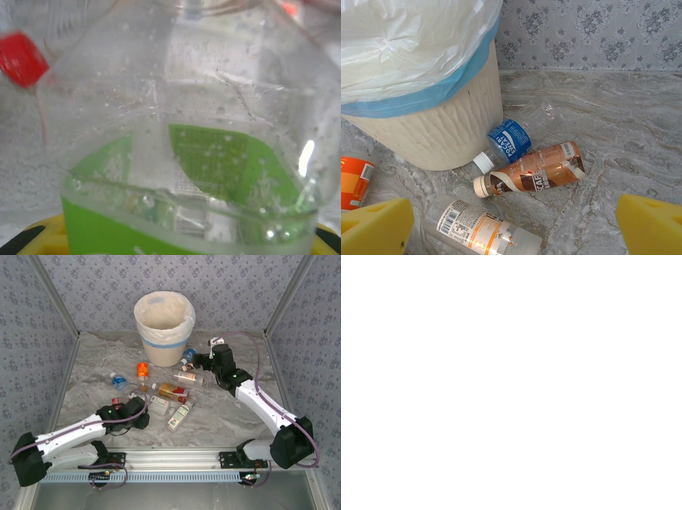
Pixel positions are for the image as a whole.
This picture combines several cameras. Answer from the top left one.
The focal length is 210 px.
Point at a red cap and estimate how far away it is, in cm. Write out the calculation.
Pixel: (19, 58)
Opposite edges: (5, 73), (34, 44)
Apparent size = √((34 - 5)² + (73 - 44)²) = 41 px
Real size ≈ 2.6 cm
Distance = focal length × real size / apparent size = 210 × 2.6 / 41 = 13.3 cm
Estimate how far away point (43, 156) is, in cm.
15.7
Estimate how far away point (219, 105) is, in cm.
17.4
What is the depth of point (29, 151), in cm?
15.6
